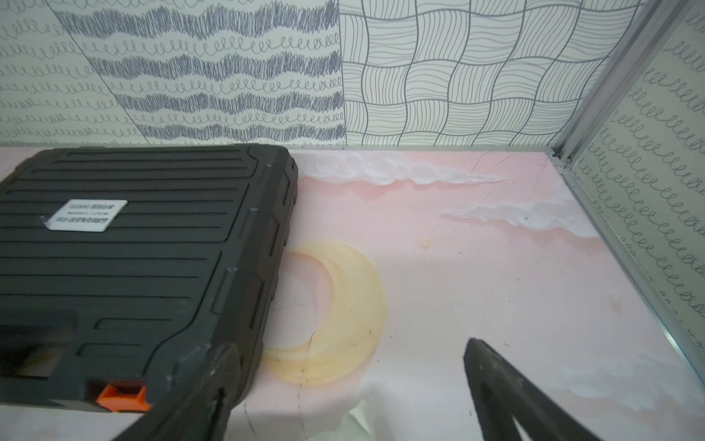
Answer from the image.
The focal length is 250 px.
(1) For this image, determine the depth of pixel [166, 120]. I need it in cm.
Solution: 47.1
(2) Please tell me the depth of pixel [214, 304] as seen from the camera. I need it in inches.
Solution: 7.9
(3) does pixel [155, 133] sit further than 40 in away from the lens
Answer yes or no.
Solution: no
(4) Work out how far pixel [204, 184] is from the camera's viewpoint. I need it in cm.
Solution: 29.0
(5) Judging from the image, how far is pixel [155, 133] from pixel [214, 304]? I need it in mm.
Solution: 460
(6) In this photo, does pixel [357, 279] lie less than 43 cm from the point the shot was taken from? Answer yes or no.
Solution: yes
